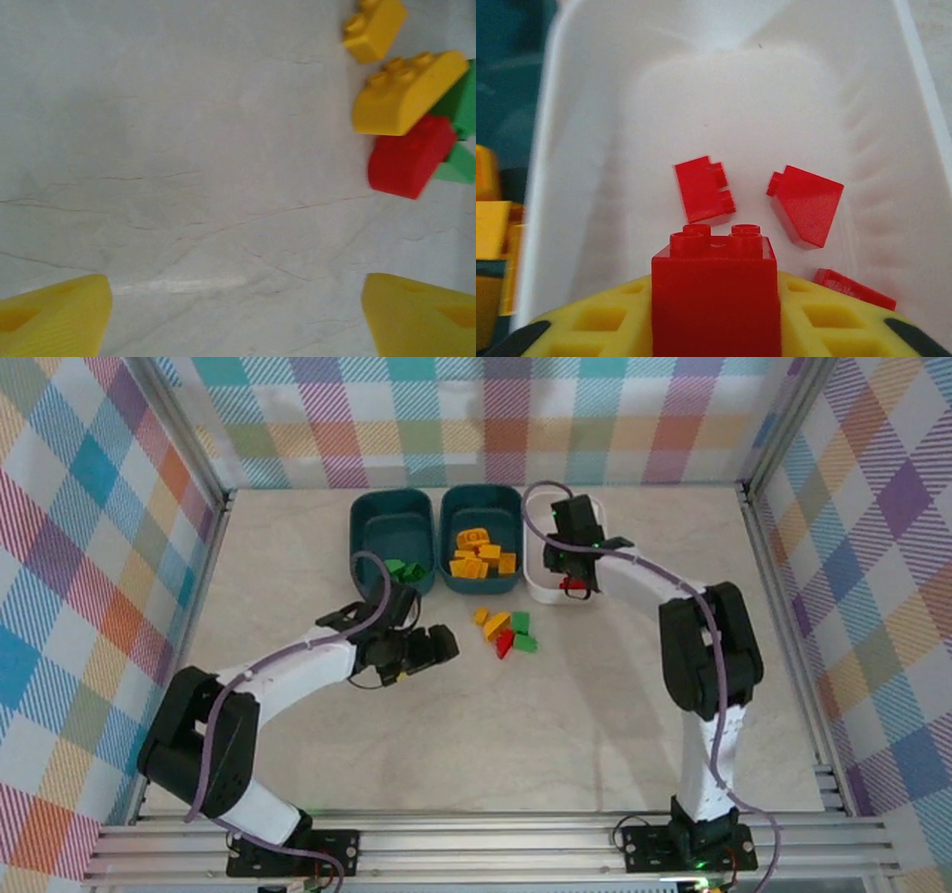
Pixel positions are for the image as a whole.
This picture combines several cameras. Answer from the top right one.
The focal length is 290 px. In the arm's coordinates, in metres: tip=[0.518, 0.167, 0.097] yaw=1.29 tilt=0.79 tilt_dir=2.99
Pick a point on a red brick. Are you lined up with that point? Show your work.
Red brick: pixel (714, 297)
Going straight down, the gripper lands at: (714, 289)
Gap right in the image: about 0.002 m
Gap up in the image: about 0.000 m
Image right, in the arm's axes = (cos(yaw), sin(yaw)) = (cos(1.29), sin(1.29)) = (0.277, 0.961)
Image up, in the arm's axes = (-sin(yaw), cos(yaw)) = (-0.961, 0.277)
Move = gap right * image right + gap up * image up = 0.002 * (0.277, 0.961) + 0.000 * (-0.961, 0.277) = (0.001, 0.002) m
New position = tip + move = (0.518, 0.167) + (0.001, 0.002) = (0.519, 0.169) m
Length of the move = sqrt(0.001^2 + 0.002^2) = 0.002 m
Lined up (within 0.02 m)? 0.002 < 0.02, so yes
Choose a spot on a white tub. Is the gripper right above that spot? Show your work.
White tub: pixel (580, 148)
Going straight down, the gripper lands at: (714, 289)
Gap right in the image: about -0.071 m
Gap up in the image: about 0.066 m
Image right, in the arm's axes = (cos(yaw), sin(yaw)) = (cos(1.29), sin(1.29)) = (0.277, 0.961)
Image up, in the arm's axes = (-sin(yaw), cos(yaw)) = (-0.961, 0.277)
Move = gap right * image right + gap up * image up = -0.071 * (0.277, 0.961) + 0.066 * (-0.961, 0.277) = (-0.083, -0.050) m
New position = tip + move = (0.518, 0.167) + (-0.083, -0.050) = (0.435, 0.117) m
Length of the move = sqrt((-0.083)^2 + (-0.050)^2) = 0.097 m
Lined up (within 0.02 m)? 0.097 >= 0.02, so no
